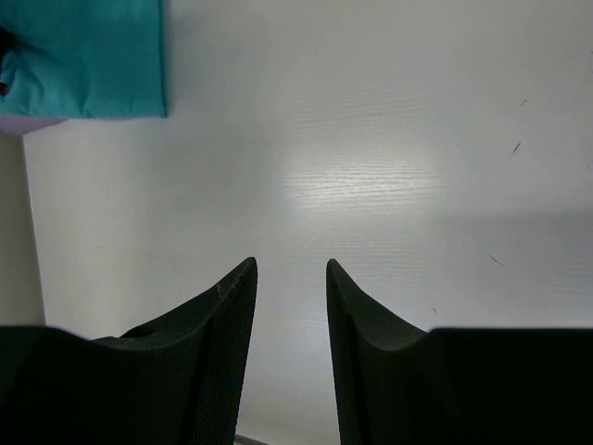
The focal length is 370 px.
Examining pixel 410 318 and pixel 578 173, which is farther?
pixel 410 318

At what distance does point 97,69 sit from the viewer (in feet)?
1.516

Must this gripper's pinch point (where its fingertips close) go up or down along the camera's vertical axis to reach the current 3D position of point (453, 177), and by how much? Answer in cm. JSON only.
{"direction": "up", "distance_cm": 5.7}

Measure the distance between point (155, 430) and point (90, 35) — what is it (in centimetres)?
53.4

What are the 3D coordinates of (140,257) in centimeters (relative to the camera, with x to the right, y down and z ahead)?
(-23.8, 5.4, 52.4)

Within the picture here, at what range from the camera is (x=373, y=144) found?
355 millimetres

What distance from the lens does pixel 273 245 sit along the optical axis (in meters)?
0.418

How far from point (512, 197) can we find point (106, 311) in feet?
1.921

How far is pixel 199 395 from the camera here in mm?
74

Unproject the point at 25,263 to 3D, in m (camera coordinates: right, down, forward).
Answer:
(-0.527, 0.083, 0.678)

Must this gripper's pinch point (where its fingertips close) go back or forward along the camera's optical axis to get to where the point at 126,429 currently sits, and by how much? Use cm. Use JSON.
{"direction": "back", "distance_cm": 9.7}

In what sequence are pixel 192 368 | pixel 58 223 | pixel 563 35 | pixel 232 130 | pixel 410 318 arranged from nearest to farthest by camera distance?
pixel 192 368, pixel 563 35, pixel 410 318, pixel 232 130, pixel 58 223

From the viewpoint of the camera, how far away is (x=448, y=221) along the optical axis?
0.331 meters

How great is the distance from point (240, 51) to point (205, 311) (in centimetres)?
39.0

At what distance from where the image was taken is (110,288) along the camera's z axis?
56.2 centimetres

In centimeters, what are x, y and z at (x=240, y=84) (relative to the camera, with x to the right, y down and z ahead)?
(-7.4, -15.5, 41.7)

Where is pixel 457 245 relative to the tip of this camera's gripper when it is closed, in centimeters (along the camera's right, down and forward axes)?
(14.4, 0.4, 18.0)

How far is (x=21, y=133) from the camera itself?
0.626 meters

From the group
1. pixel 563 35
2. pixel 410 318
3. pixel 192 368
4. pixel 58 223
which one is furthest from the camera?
pixel 58 223

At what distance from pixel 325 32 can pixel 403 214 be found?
199mm

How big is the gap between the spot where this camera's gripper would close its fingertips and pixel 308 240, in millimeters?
249

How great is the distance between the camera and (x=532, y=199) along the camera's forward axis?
300 millimetres

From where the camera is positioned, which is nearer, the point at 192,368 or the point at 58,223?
the point at 192,368

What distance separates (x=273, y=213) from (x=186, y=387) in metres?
0.350

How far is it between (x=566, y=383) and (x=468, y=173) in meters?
0.318

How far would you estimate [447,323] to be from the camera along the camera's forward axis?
0.340 m

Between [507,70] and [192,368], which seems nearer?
[192,368]
